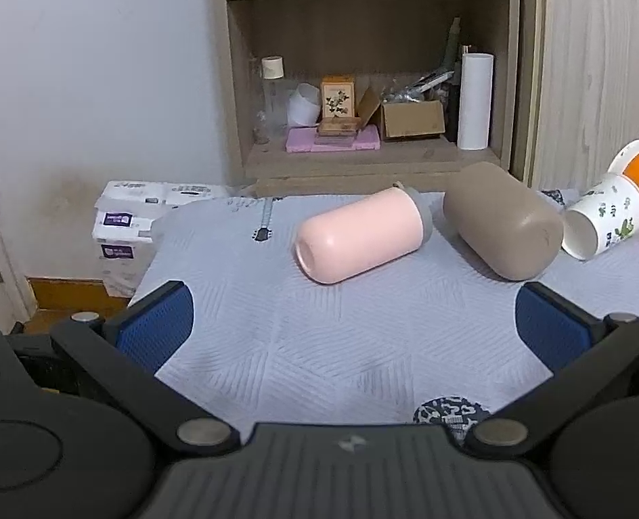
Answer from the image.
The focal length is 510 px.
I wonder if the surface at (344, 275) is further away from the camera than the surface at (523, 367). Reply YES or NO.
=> YES.
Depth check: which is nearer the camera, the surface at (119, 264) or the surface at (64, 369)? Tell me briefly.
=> The surface at (64, 369) is closer.
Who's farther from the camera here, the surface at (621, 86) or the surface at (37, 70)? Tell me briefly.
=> The surface at (37, 70) is farther.
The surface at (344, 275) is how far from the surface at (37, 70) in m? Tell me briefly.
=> The distance is about 1.110 m.
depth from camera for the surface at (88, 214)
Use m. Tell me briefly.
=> I'd say 1.318 m.
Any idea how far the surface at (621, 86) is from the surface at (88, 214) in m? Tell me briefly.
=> My estimate is 1.321 m.
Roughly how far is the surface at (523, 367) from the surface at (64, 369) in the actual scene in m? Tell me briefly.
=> 0.321 m
